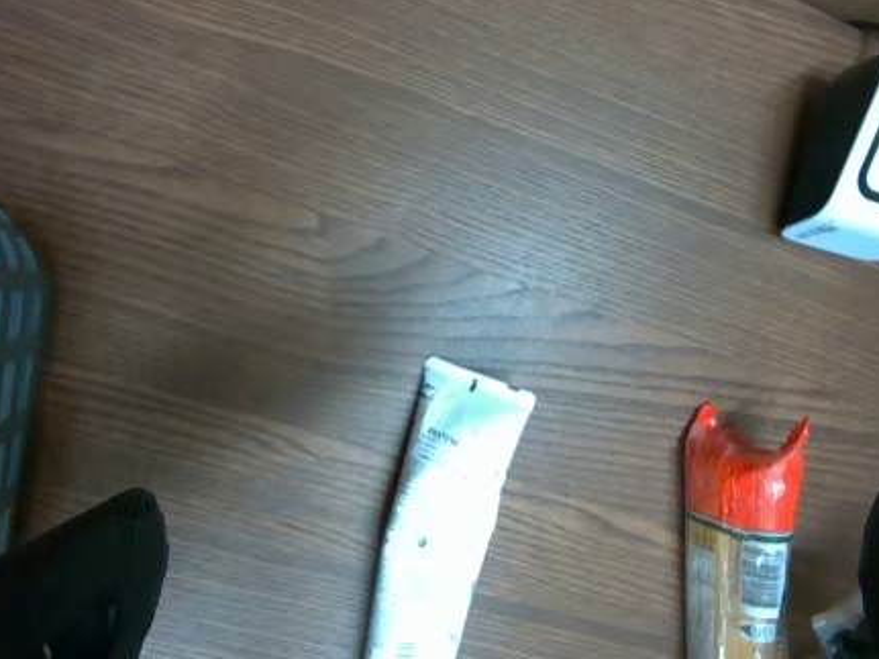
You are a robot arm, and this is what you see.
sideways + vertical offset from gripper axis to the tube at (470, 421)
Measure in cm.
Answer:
To line the gripper up with the tube at (470, 421) in its own frame, it should move 2.0 cm to the left and 16.6 cm down.
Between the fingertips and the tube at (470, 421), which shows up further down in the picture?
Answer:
The fingertips are further down in the picture.
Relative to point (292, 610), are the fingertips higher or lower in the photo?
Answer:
The fingertips are higher in the photo.
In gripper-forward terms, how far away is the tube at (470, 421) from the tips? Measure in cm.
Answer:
The approach-axis offset between the TCP and the tube at (470, 421) is 24.7 cm.
